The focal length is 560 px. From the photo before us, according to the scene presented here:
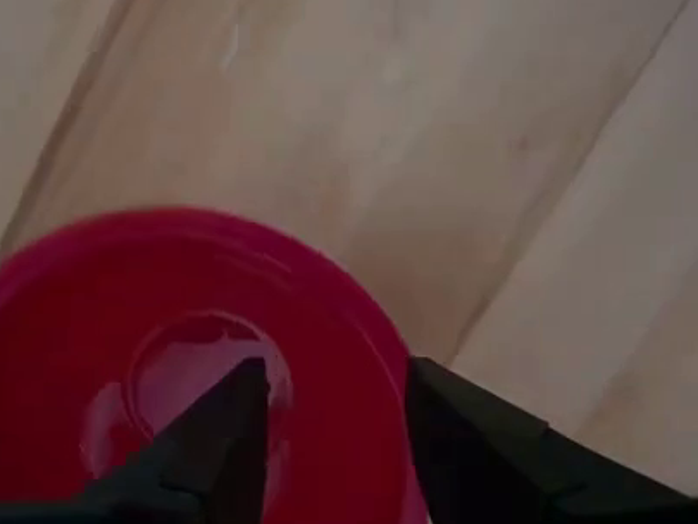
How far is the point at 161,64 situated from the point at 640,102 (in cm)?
14.0

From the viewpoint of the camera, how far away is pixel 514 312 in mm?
179

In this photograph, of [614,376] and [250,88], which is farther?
[614,376]

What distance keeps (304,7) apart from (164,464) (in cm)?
13.8

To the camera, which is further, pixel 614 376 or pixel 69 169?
pixel 614 376

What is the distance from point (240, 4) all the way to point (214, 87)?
0.024 meters

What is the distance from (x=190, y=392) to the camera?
153 mm

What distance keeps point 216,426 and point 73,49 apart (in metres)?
0.133

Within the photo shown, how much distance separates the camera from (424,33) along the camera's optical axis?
164 millimetres

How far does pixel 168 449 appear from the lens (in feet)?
0.211

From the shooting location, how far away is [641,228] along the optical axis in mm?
179

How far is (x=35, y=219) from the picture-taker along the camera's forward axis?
16.1 cm

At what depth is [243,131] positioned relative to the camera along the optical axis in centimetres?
16.3

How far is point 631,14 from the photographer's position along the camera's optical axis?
6.66 inches

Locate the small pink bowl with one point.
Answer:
(68, 399)

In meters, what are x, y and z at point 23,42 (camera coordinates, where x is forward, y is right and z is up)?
(0.154, -0.094, 0.063)

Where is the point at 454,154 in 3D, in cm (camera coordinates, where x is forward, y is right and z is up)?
(17.0, 3.0, 3.2)

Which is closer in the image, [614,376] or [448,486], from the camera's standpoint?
[448,486]
